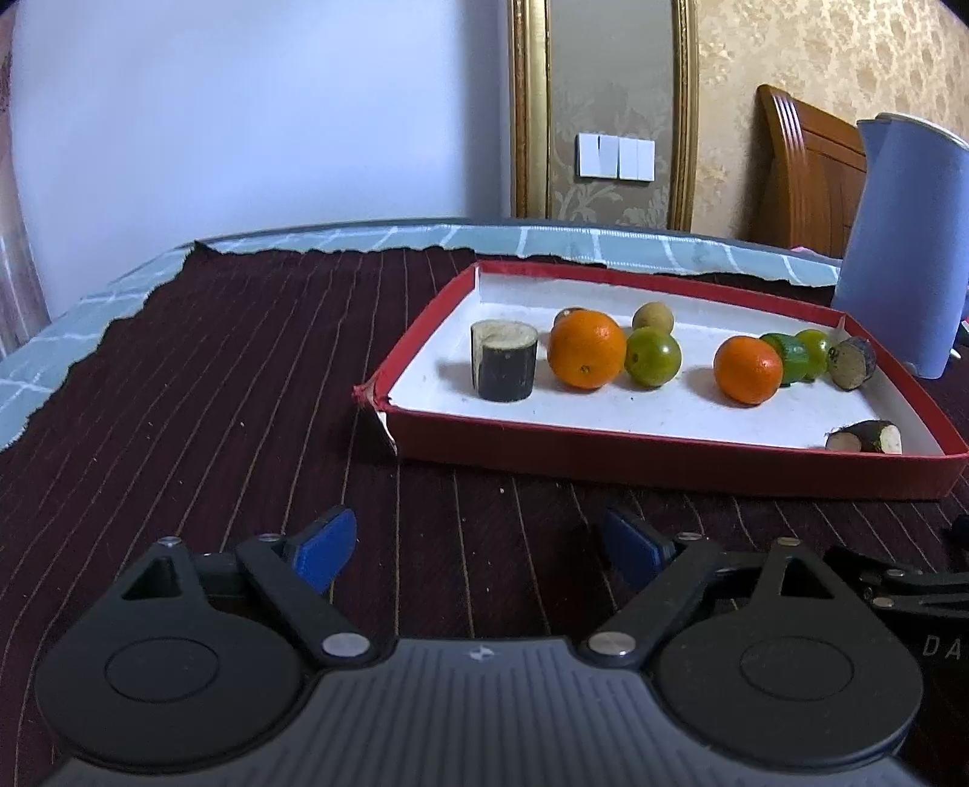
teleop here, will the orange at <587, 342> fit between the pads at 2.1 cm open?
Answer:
no
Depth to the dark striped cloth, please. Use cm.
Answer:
22.9
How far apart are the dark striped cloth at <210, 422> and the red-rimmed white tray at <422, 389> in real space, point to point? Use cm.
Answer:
12.7
